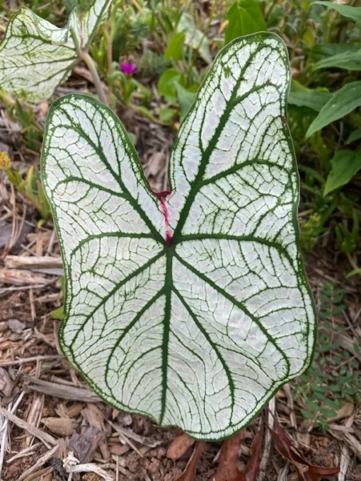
Looking at the dry stick near (32, 262), how wide is it? -> 0.9 cm
To pick up the leaf stem near (90, 66), how wide is it across? -> 0.5 cm
How much distance separates the camera from the dry stick near (32, 262)? -> 49.9 cm
Straight-line distance, the leaf stem near (90, 66) to the dry stick near (32, 262)? -> 14.6 cm
Distance of the leaf stem near (90, 66) from the lens? -> 45.9 cm
